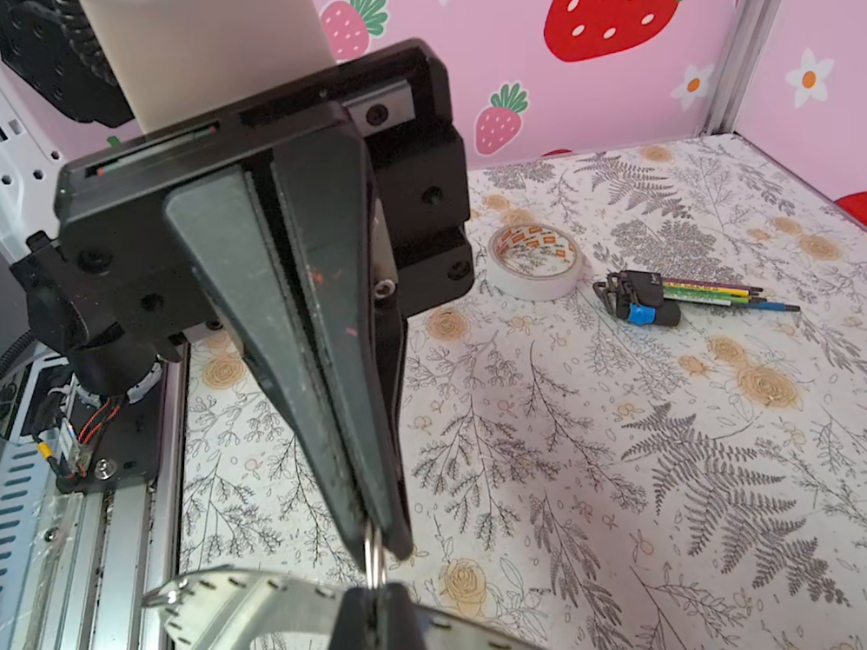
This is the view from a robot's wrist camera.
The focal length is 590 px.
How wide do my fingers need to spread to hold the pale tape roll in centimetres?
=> approx. 8.8 cm
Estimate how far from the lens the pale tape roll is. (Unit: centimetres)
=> approx. 58.6 cm
